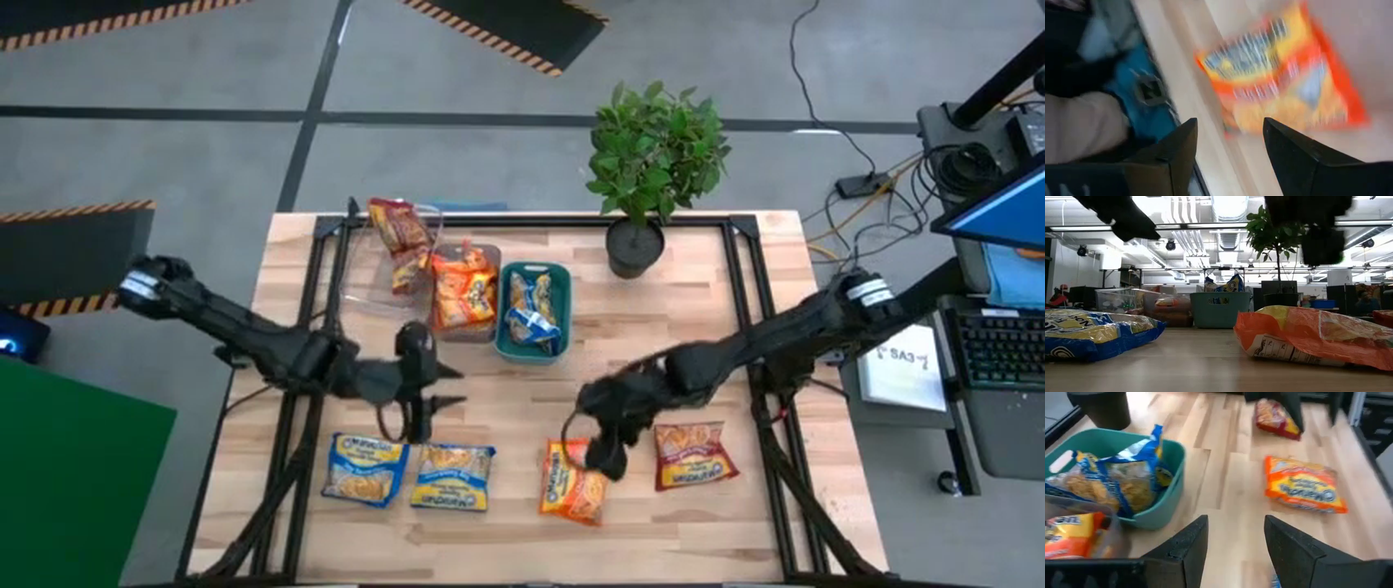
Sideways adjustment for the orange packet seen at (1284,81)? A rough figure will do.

48 millimeters to the right

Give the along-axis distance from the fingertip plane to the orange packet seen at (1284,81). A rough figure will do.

~61 millimeters

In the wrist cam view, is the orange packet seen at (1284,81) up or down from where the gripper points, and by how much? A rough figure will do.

12 millimeters up

